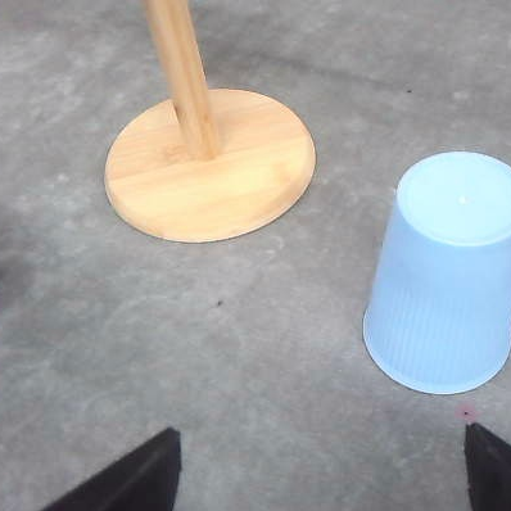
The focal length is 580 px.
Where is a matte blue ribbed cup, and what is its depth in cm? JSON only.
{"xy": [448, 270], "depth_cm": 24.7}
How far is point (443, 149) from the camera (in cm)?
42.4
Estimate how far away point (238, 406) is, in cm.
31.5
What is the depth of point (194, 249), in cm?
38.0
